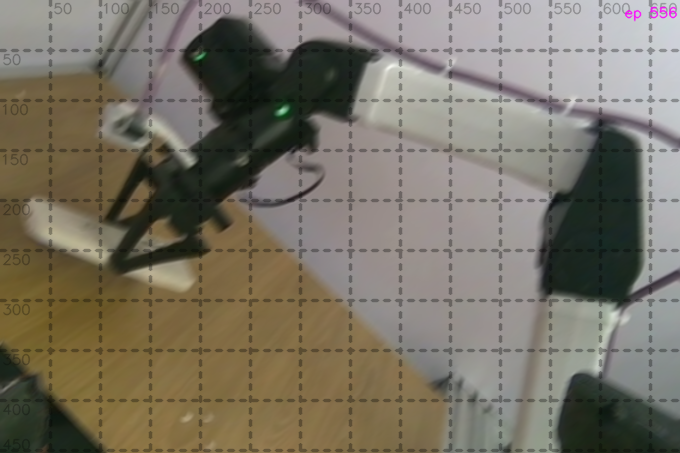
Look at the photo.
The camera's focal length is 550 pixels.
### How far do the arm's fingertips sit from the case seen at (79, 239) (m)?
0.398

